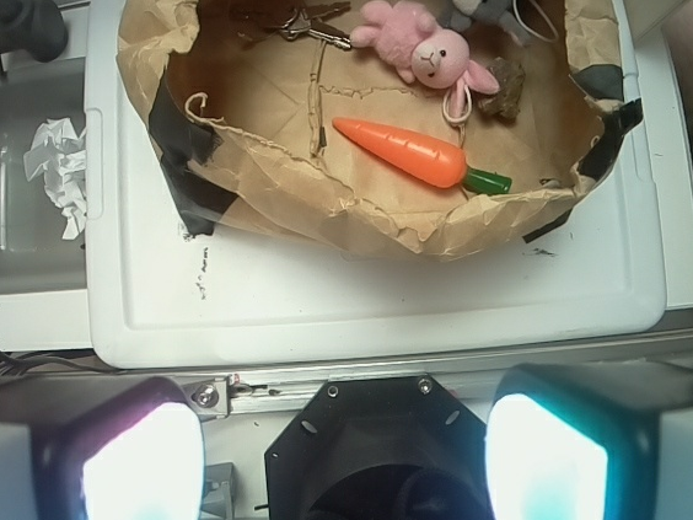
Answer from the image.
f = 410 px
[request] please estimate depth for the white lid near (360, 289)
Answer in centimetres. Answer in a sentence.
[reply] The white lid near (360, 289) appears at a camera distance of 28.5 centimeters.
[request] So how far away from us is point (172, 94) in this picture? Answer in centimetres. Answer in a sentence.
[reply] From the lens, point (172, 94) is about 16.5 centimeters away.
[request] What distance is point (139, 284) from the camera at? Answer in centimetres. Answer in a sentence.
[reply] The depth of point (139, 284) is 28.6 centimeters.
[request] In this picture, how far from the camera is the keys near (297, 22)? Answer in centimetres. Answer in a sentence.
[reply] Seen from the camera, the keys near (297, 22) lies at a depth of 29.0 centimeters.
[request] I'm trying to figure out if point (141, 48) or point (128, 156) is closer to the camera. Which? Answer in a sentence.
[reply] Of point (141, 48) and point (128, 156), the camera is closer to point (141, 48).
